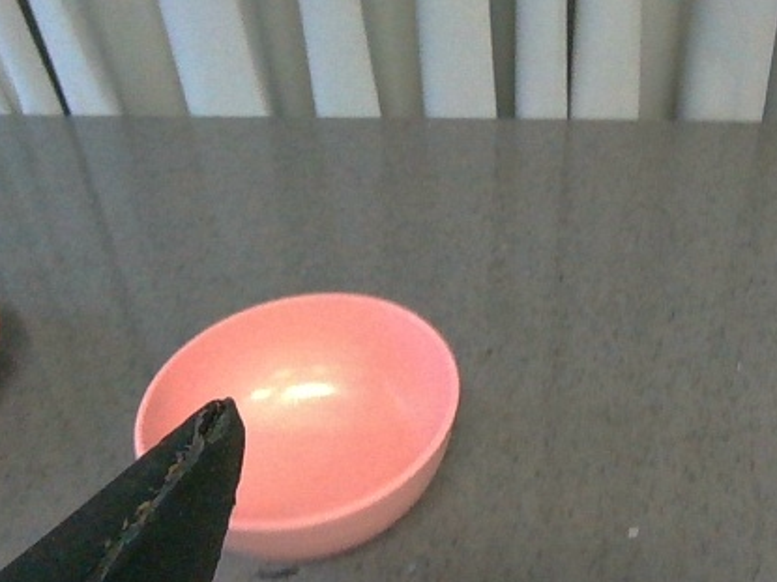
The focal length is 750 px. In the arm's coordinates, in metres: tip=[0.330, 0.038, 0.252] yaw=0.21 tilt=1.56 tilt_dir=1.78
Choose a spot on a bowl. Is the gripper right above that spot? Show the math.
Bowl: pixel (332, 408)
Going straight down, the gripper lands: below the picture
Error right in the picture ≈ -0.082 m
Error up in the picture ≈ 0.206 m
Picture right, in the arm's axes = (cos(yaw), sin(yaw)) = (cos(0.21), sin(0.21)) = (0.978, 0.208)
Picture up, in the arm's axes = (-sin(yaw), cos(yaw)) = (-0.208, 0.978)
Move = error right × picture right + error up × picture up = -0.082 × (0.978, 0.208) + 0.206 × (-0.208, 0.978) = (-0.123, 0.184) m
Goal = tip + move = (0.330, 0.038) + (-0.123, 0.184) = (0.207, 0.222) m
Length of the move = √((-0.123)² + 0.184²) = 0.221 m
Lined up (within 0.02 m)? 0.221 ≥ 0.02, so no
